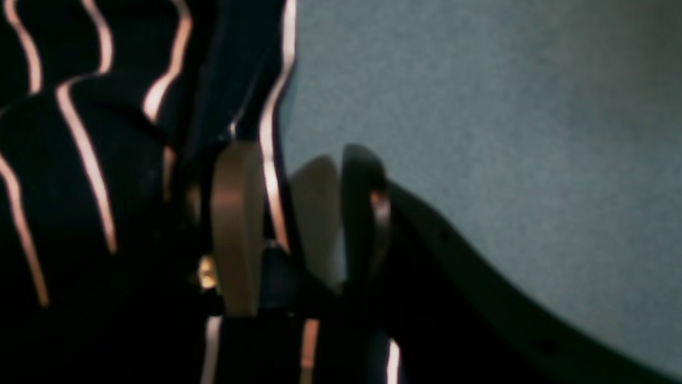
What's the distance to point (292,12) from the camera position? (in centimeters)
11.2 centimeters
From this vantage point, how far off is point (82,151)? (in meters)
0.099 meters
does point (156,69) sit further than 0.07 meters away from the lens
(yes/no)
yes
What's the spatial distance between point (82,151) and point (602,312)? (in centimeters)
15.4 centimeters
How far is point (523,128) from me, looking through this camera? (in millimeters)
120 millimeters
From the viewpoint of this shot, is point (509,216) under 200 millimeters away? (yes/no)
yes
